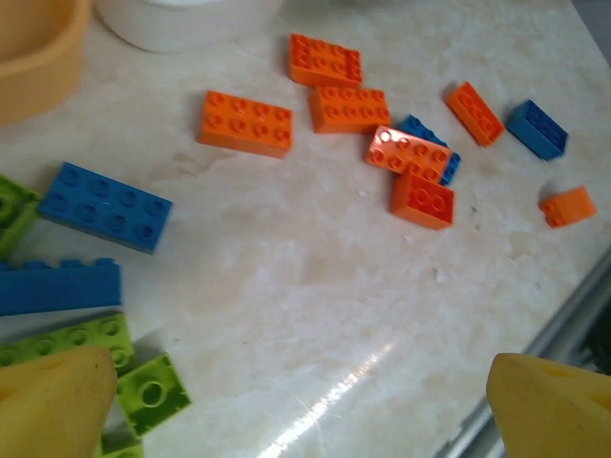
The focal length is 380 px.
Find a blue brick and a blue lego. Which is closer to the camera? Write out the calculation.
Blue brick: at (86, 200), depth ≈ 20.9 cm
Blue lego: at (36, 288), depth ≈ 18.0 cm
Depths: 18.0 < 20.9
Answer: blue lego
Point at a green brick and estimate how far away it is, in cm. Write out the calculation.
Pixel: (151, 395)
Endpoints: (136, 368), (164, 420)
Apparent size = √((164 − 136)² + (420 − 368)²) = 59 px
Real size ≈ 3.1 cm
Distance from the camera = focal length × real size ÷ apparent size = 380 × 3.1 ÷ 59 = 20.0 cm
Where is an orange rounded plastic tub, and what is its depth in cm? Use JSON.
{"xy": [41, 31], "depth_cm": 23.7}
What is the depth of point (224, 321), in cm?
24.1
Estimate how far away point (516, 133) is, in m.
0.395
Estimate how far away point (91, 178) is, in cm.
21.2
